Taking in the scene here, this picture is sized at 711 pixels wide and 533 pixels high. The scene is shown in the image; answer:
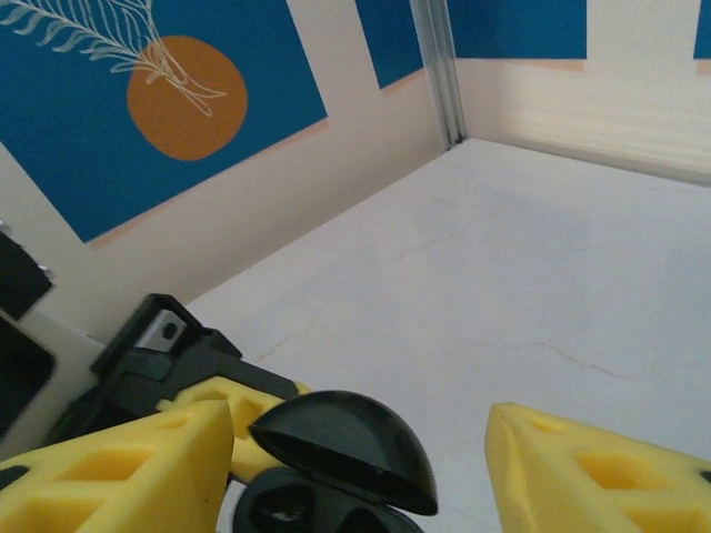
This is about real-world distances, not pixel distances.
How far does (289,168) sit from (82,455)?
2.227 ft

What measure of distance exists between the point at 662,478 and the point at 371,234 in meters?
0.57

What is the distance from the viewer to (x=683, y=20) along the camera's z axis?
1.495ft

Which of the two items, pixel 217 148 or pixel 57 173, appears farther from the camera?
pixel 217 148

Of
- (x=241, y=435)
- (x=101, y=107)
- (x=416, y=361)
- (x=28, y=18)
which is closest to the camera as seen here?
(x=241, y=435)

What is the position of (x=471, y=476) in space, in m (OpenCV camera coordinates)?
(0.088, 0.156, 0.322)

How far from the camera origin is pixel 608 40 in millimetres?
529

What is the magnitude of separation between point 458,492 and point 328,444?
272 millimetres

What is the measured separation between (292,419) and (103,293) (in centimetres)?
64.9

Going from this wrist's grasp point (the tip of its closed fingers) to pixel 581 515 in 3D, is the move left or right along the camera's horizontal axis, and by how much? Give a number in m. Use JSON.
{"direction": "right", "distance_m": 0.028}

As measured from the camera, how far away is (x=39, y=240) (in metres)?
0.57

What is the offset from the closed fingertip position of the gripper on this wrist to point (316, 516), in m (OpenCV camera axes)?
(-0.010, 0.022, 0.003)

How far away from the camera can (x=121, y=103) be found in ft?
1.85

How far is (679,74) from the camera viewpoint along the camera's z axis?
0.48m

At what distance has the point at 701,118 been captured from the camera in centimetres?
48.6

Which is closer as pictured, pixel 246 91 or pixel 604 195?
pixel 604 195

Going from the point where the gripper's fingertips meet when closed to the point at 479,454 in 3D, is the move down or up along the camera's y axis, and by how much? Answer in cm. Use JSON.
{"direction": "down", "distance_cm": 11.1}

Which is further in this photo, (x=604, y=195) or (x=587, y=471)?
(x=604, y=195)

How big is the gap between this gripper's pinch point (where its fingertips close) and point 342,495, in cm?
1.9

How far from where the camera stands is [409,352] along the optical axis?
1.429 feet

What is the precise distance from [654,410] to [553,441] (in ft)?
1.05

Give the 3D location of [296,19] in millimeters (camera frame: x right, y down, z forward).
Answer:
(-84, -361, 633)

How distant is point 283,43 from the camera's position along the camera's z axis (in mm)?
637

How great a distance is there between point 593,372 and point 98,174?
2.034ft

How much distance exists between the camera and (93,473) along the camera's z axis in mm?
70

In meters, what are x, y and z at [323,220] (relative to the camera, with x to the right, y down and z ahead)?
(-0.053, -0.083, 0.789)

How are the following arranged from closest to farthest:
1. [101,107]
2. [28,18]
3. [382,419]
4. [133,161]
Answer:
1. [382,419]
2. [28,18]
3. [101,107]
4. [133,161]
